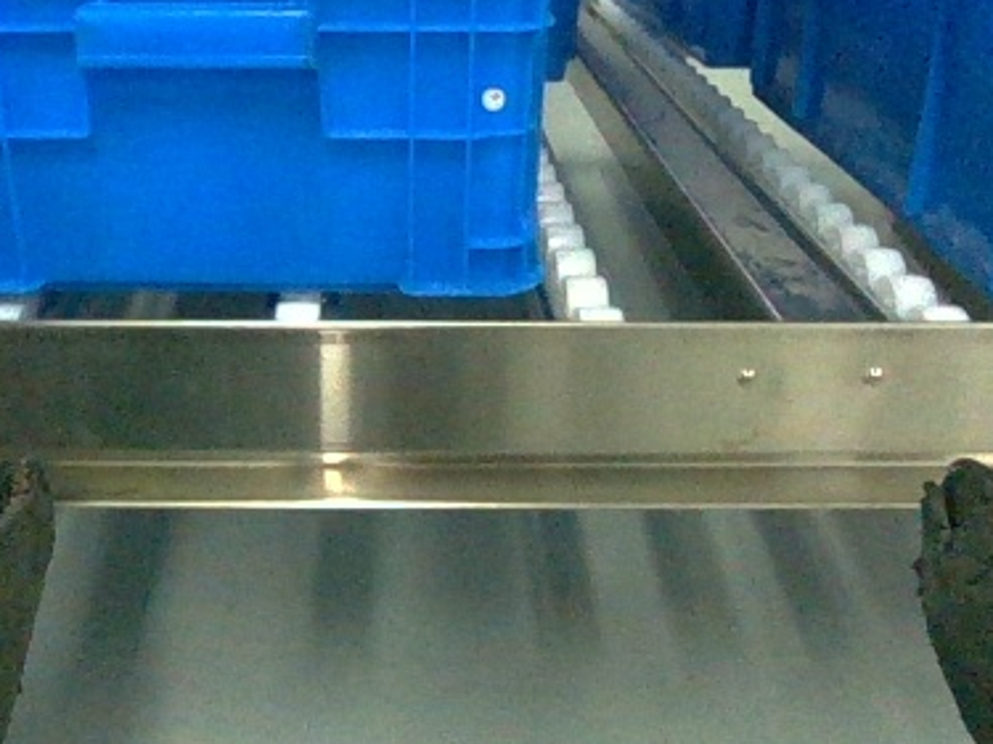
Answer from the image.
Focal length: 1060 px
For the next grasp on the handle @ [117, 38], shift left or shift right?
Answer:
left
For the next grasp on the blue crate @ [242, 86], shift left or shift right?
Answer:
left
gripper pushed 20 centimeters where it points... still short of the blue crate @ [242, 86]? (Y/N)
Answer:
Y
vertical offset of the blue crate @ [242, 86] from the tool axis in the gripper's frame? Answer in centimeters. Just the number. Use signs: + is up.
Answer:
-10.0
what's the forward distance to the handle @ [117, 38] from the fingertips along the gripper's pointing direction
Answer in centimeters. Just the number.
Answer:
36.2
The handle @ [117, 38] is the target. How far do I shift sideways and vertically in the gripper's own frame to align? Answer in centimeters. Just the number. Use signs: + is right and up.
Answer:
(-13.0, -7.5)
